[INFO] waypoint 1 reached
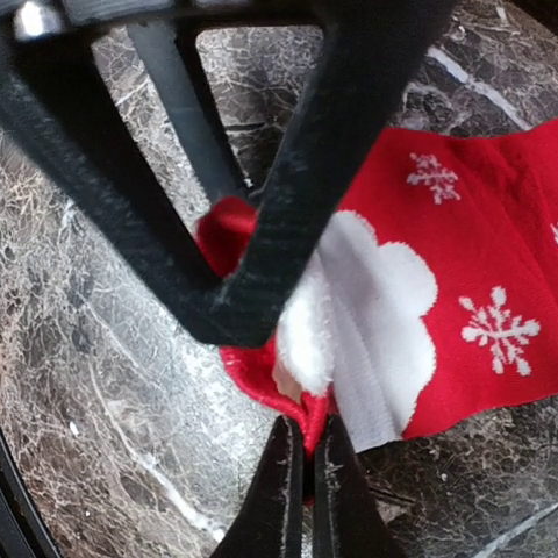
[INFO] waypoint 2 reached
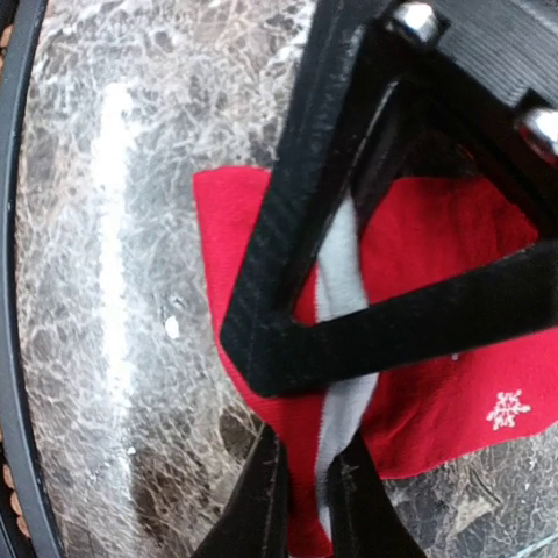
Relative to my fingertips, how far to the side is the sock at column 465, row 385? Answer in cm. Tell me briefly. Estimate: 4.0 centimetres to the right.
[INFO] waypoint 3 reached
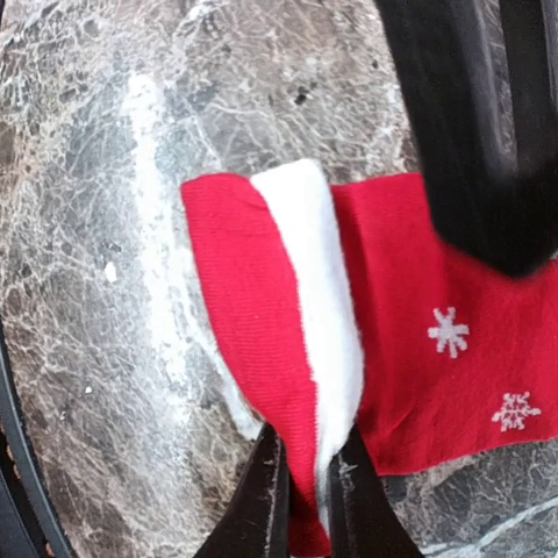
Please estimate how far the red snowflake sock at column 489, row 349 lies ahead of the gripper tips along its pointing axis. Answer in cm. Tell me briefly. 1.7 centimetres forward.
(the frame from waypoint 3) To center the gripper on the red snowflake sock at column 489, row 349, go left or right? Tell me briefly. Right, that's it.
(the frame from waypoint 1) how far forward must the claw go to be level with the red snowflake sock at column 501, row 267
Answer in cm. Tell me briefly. 3.7 centimetres more.
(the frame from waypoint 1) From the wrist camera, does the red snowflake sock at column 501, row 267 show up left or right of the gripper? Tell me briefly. Right, judging by the image.
